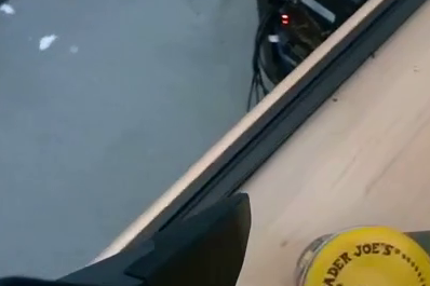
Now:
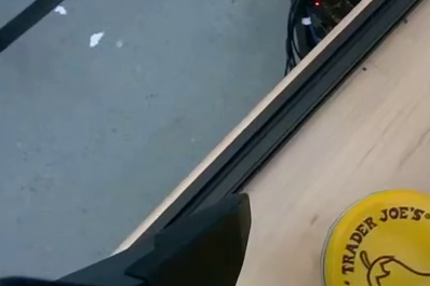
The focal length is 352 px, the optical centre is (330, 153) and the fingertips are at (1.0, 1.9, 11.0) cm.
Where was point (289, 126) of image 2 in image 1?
[271, 146]
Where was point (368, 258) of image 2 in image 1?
out of view
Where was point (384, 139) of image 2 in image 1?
[353, 167]
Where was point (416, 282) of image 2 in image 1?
out of view
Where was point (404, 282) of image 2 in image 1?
out of view
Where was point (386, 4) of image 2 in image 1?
[361, 37]
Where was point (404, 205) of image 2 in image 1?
[376, 241]
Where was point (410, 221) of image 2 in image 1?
[381, 256]
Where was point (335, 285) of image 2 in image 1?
out of view
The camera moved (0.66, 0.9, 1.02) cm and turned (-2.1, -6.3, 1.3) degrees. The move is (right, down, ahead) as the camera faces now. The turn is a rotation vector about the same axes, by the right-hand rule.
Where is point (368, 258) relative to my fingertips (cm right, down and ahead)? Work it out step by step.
Match in image 1: out of view, so can't triangulate
Depth ~ 10.2 cm
Right of the camera = (x - centre x) * depth / focal length = (368 - 330) * 10.2 / 352 = 1.1 cm
Down from the camera = (y - centre y) * depth / focal length = (258 - 153) * 10.2 / 352 = 3.0 cm
Offset = (right, down, depth) - fingertips = (1.1, 3.0, 10.2) - (1.0, 1.9, 11.0) = (0.1, 1.1, -0.8) cm
Between the fingers? yes
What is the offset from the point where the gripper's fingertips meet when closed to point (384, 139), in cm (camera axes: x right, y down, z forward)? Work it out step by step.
Match in image 1: (353, 167)
Lens distortion: small
Corrected for the turn = (353, 167) rotated by (2.1, 6.3, -1.3) degrees = (392, 153)
Parallax in y = 153 - 139 = 14 px
Pixels from centre = 153 - 153 = 0 px
Depth = (focal length * move down - pixels from centre * move ahead) / parallax = (352 * 0.9 - 0 * 1.02) / 14 = (316.8 - 0) / 14 = 316.8 / 14 = 22.6 cm
Right of the camera = (x - centre x) * depth / focal length = (384 - 330) * 22.6 / 352 = 3.5 cm
Down from the camera = (y - centre y) * depth / focal length = (139 - 153) * 22.6 / 352 = -0.9 cm
Offset = (right, down, depth) - fingertips = (3.5, -0.9, 22.6) - (1.0, 1.9, 11.0) = (2.5, -2.8, 11.6) cm
Between the fingers? no
